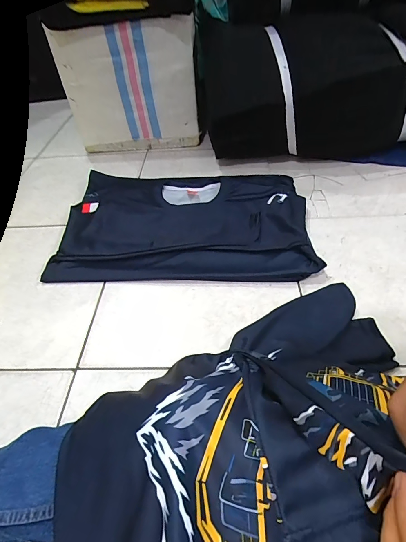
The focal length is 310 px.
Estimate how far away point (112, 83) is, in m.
0.923
